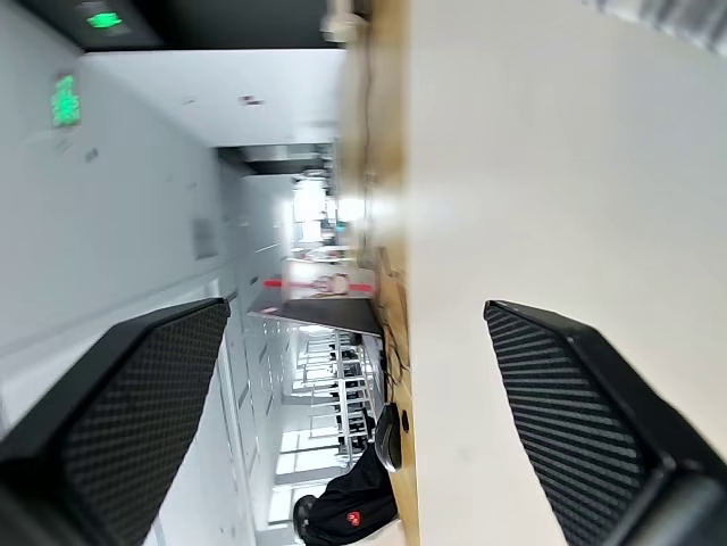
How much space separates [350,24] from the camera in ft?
1.917

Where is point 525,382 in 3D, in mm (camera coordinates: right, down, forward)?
(37, 21, 80)

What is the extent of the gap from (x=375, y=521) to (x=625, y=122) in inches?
40.46

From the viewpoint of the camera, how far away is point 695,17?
0.085m

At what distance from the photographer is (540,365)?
73 millimetres

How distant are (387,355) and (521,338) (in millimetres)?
533

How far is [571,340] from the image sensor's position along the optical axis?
6.5 cm

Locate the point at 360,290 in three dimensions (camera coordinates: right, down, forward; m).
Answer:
(-0.007, -0.001, 0.649)

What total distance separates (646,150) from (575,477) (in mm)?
99

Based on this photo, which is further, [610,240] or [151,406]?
[610,240]

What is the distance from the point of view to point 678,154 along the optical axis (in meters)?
0.094

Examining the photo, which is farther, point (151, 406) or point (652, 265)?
point (652, 265)

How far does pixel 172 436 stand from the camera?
70 mm

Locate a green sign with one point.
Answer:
[65, 101]

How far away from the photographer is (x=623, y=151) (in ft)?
0.367

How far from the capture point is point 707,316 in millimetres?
91

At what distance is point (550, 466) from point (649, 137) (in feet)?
0.328

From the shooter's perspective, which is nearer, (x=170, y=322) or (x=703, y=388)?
(x=170, y=322)
